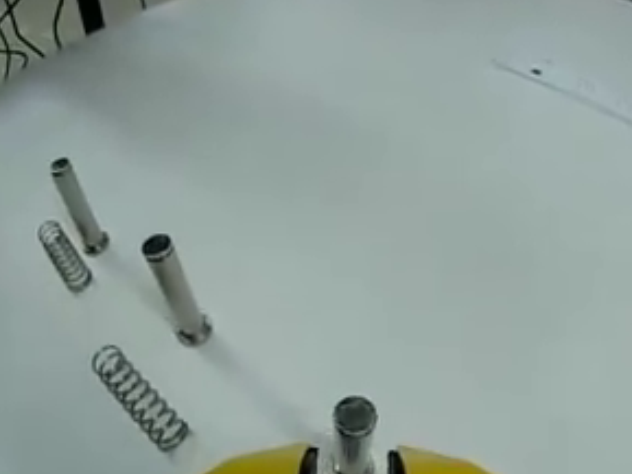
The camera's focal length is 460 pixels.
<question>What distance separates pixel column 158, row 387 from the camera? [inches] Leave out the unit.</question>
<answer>7.2</answer>
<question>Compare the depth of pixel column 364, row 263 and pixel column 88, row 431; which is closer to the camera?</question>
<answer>pixel column 88, row 431</answer>
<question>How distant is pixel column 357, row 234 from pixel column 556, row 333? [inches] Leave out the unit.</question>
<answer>4.5</answer>
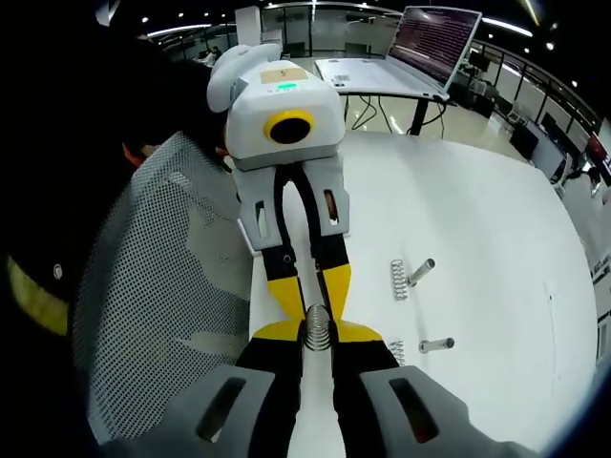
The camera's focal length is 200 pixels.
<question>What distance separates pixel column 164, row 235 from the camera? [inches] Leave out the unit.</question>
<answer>6.7</answer>
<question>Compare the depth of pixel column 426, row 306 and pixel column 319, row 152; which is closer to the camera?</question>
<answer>pixel column 319, row 152</answer>
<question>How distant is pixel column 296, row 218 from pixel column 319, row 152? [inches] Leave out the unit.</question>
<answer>6.7</answer>
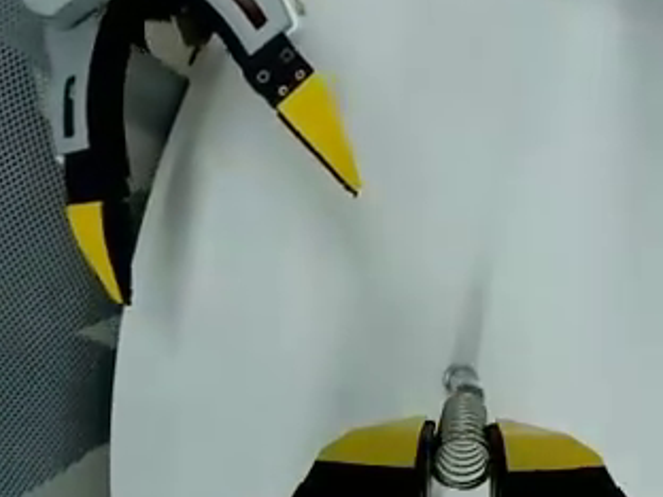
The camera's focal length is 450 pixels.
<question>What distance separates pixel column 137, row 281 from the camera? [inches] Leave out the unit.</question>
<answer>10.4</answer>
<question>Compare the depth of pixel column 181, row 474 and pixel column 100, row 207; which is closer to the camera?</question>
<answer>pixel column 100, row 207</answer>
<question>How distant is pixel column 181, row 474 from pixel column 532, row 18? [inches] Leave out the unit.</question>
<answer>14.0</answer>
